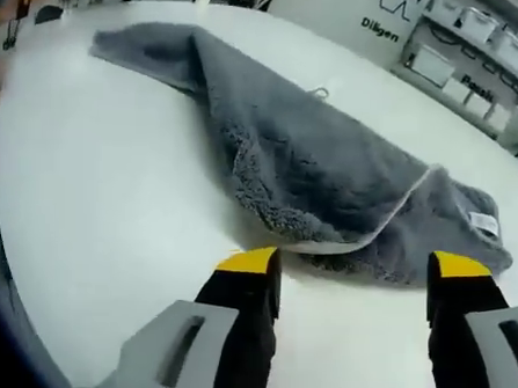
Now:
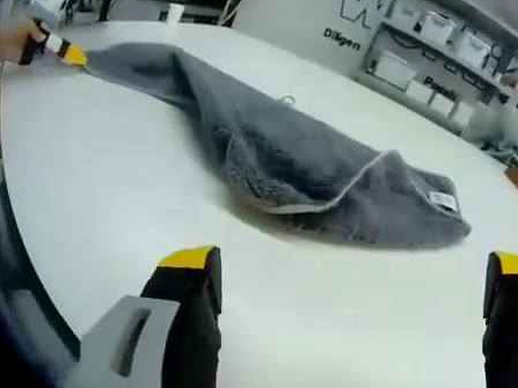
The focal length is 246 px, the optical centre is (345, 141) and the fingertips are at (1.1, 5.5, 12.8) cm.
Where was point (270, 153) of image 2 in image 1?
[292, 163]
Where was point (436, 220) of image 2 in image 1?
[478, 251]
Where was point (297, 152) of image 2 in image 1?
[326, 161]
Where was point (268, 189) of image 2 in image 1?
[284, 221]
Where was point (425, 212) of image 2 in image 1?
[467, 240]
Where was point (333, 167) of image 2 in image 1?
[367, 179]
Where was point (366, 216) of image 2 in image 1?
[404, 250]
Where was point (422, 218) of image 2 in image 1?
[463, 248]
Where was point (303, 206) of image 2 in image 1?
[329, 245]
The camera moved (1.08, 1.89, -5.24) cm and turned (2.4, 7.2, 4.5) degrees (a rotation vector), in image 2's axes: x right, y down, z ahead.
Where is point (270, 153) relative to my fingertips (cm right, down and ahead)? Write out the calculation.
Same point in image 1: (292, 163)
Lens distortion: small
Without the rotation = (292, 163) rotated by (-2.4, -7.2, -4.5) degrees = (261, 180)
Parallax in y = 180 − 153 = 27 px
Pixels from centre = 180 − 141 = 39 px
Depth = (focal length × move down − pixels from centre × move ahead) ÷ parallax = (246 × 1.89 − 39 × (-5.24)) ÷ 27 = (464.94 − (-204.36)) ÷ 27 = 669.3 ÷ 27 = 24.8 cm
Right of the camera ≈ -7.9 cm
Down from the camera ≈ 1.3 cm
From the fingertips = (right, down, depth) − fingertips = (-7.9, 1.3, 24.8) − (1.1, 5.5, 12.8) = (-9.0, -4.2, 12.0) cm
Would the fingertips close on that exact spot? no
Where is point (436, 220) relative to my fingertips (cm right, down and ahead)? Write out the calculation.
Same point in image 1: (478, 251)
Lens distortion: too large to triangulate
Estimated depth ≈ 28.7 cm
Right of the camera ≈ 11.5 cm
Down from the camera ≈ 10.1 cm
From the fingertips = (right, down, depth) − fingertips = (11.5, 10.1, 28.7) − (1.1, 5.5, 12.8) = (10.4, 4.6, 15.9) cm
Would the fingertips close on that exact spot? no
